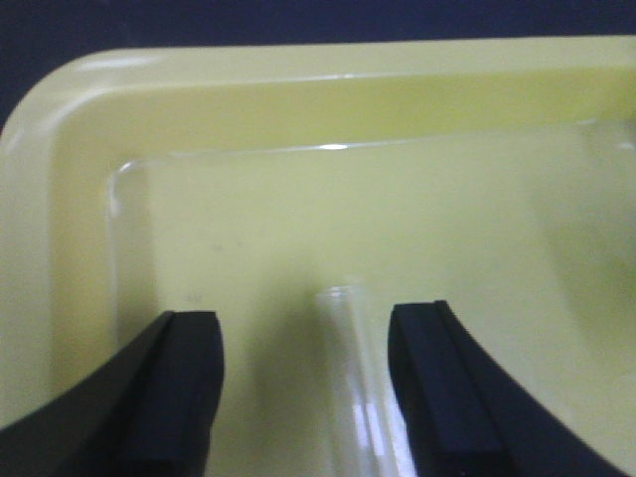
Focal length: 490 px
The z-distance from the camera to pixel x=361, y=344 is 17 cm.
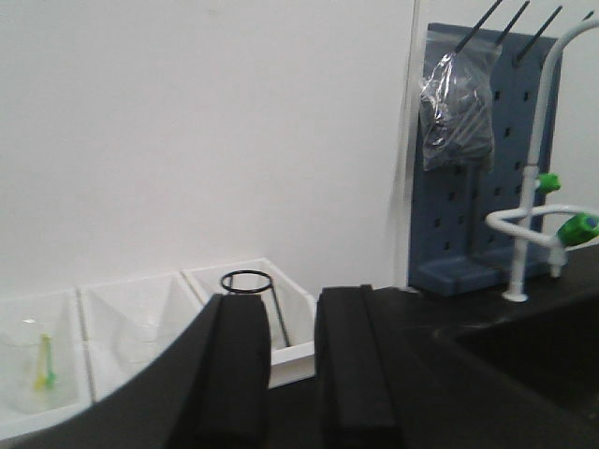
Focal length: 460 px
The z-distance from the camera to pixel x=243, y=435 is 8 cm.
